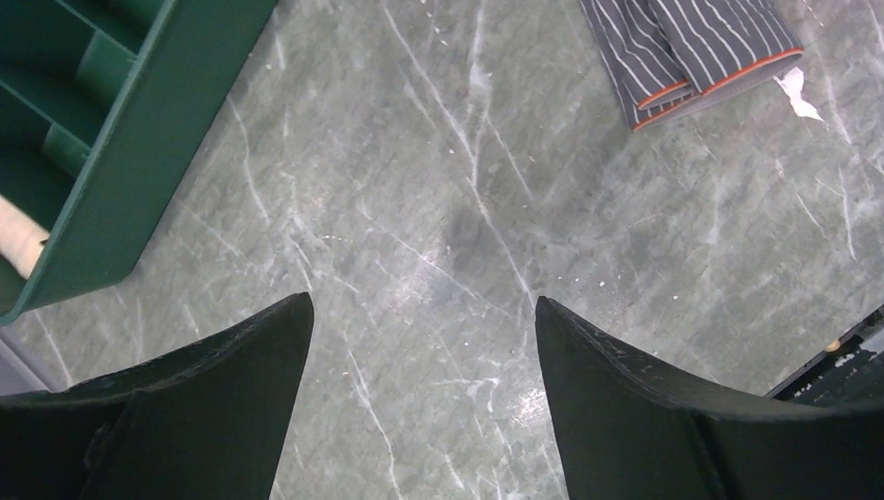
Looking down the gripper's axis, how far ahead of the tips is the thin grey pinstriped cloth underwear? Roughly 139 mm
Tell me which way, left or right, the TCP should go for the thin grey pinstriped cloth underwear. Right
